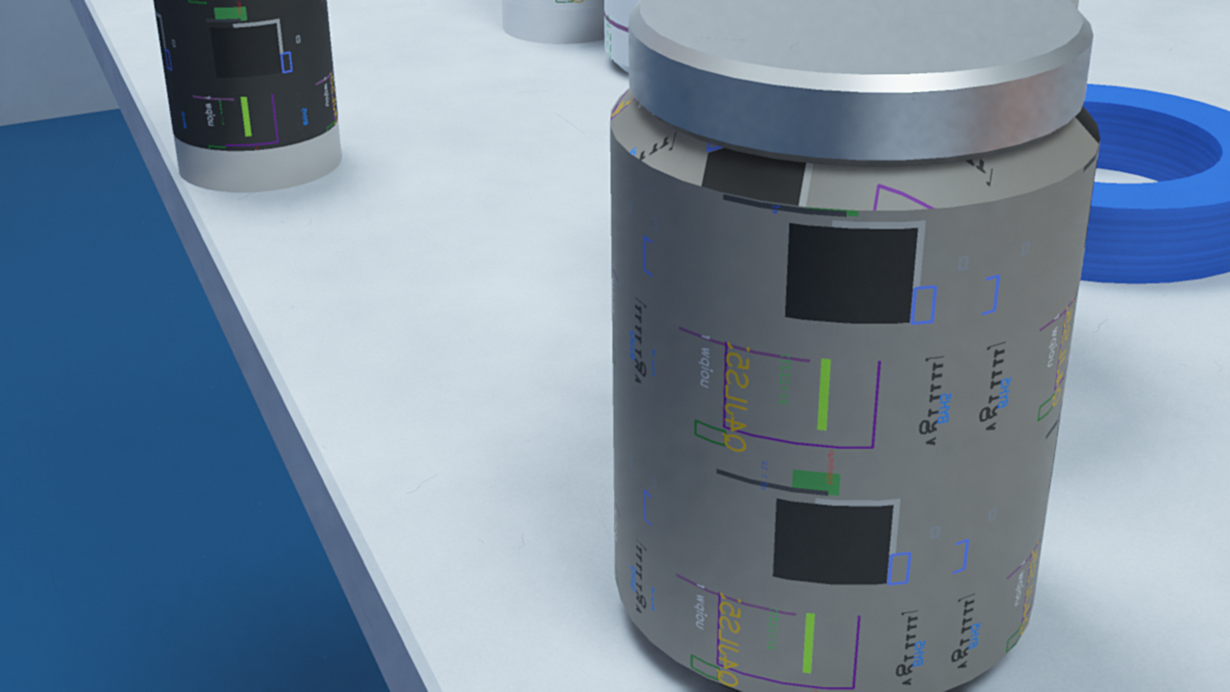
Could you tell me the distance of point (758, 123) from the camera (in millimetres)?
243

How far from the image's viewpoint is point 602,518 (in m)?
0.353

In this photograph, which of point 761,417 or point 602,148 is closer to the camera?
point 761,417

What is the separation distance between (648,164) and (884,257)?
1.69 inches

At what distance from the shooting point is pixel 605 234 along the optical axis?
19.52 inches

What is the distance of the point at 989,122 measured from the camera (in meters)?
0.241

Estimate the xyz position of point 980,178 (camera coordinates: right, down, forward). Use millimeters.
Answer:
(58, -26, 245)

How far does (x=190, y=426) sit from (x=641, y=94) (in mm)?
2037

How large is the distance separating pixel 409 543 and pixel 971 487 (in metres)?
0.133

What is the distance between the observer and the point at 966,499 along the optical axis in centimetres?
27.1

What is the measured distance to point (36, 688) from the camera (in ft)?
5.592

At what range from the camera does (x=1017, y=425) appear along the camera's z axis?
10.64 inches

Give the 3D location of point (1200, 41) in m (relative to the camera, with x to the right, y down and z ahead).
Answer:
(0.254, -0.132, 0.674)

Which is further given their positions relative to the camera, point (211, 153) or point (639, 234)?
point (211, 153)

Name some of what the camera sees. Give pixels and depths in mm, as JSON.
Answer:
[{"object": "jar", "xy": [843, 330], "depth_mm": 251}]

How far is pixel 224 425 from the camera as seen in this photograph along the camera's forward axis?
220.4 cm

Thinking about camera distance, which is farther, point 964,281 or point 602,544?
point 602,544

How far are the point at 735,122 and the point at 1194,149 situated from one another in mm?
320
